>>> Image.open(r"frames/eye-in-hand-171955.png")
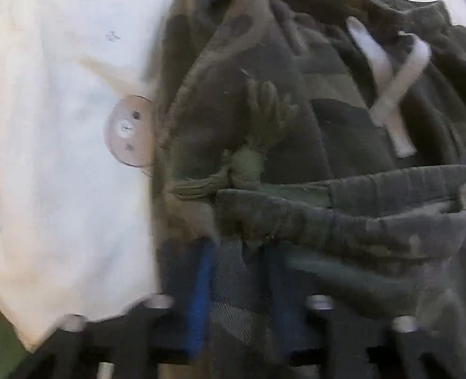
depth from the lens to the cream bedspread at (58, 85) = 137 mm
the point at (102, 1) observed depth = 156 mm
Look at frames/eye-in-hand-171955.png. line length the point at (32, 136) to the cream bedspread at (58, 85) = 35 mm
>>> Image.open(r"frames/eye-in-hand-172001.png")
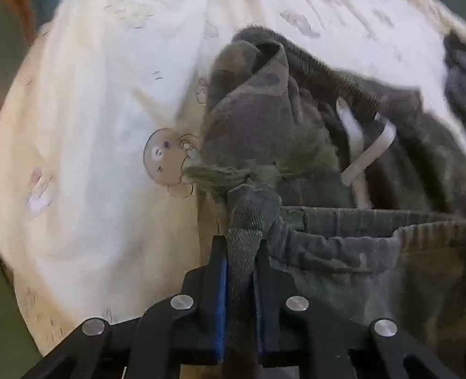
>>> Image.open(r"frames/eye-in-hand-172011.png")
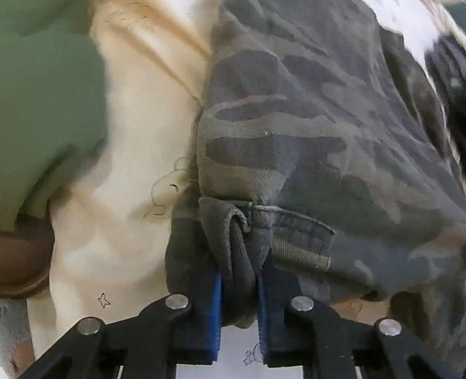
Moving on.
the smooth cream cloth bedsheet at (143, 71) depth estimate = 199 mm
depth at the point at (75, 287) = 153 mm
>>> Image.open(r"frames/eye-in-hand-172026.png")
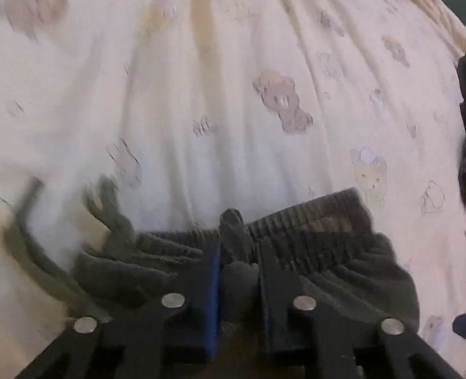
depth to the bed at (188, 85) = 224 mm
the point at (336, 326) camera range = 67 mm
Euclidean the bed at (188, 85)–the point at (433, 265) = 322 mm
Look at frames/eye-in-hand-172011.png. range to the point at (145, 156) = 185 mm
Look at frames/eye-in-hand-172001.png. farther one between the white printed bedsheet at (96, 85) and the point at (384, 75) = the point at (384, 75)
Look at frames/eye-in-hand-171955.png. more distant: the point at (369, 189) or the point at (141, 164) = the point at (141, 164)
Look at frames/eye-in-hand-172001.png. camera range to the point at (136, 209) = 176 mm
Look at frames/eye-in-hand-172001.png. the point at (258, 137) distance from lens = 170 mm
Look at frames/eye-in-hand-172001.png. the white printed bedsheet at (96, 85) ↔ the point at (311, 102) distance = 166 mm
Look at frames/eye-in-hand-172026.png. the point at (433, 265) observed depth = 265 mm
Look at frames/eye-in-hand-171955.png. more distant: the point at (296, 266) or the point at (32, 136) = the point at (32, 136)
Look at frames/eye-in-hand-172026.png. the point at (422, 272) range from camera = 257 mm
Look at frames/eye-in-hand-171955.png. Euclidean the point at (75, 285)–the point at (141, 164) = 74 mm
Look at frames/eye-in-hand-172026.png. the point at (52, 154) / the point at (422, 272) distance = 349 mm
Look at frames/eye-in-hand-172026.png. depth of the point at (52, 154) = 140 mm
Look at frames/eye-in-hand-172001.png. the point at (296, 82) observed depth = 225 mm
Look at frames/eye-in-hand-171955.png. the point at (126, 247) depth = 133 mm
